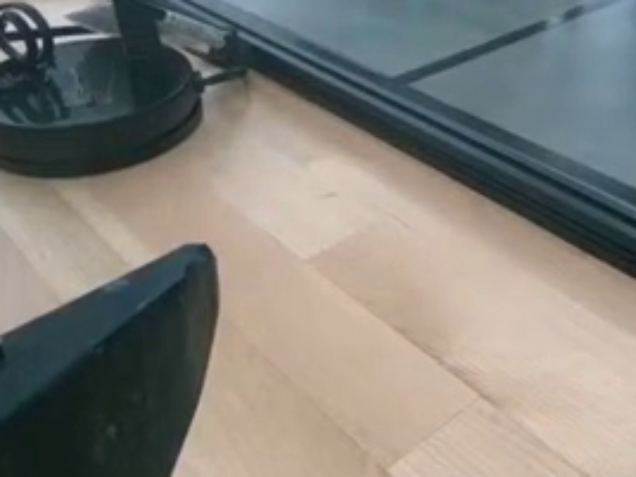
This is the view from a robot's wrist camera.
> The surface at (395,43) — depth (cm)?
261.5 cm
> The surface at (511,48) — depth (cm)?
253.2 cm
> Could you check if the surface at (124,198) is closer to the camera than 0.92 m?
yes
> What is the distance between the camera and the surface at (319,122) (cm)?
47.5 cm
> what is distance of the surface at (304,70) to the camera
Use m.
0.500 m
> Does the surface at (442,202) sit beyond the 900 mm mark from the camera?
no
